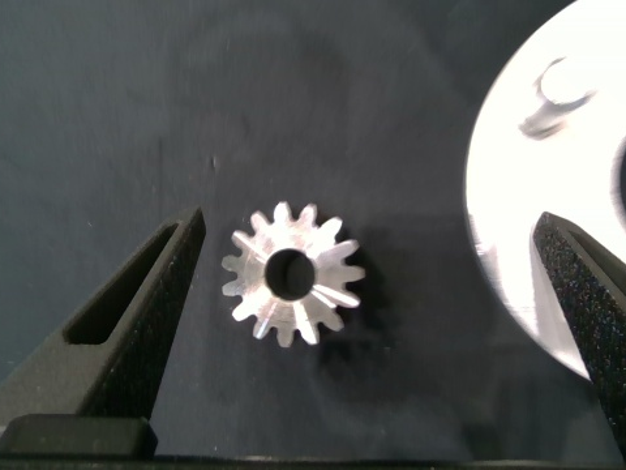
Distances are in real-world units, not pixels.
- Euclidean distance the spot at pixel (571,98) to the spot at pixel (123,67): 15.1cm
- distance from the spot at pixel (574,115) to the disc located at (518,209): 3.5cm
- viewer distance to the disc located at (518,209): 13.0cm
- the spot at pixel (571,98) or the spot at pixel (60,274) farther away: the spot at pixel (60,274)
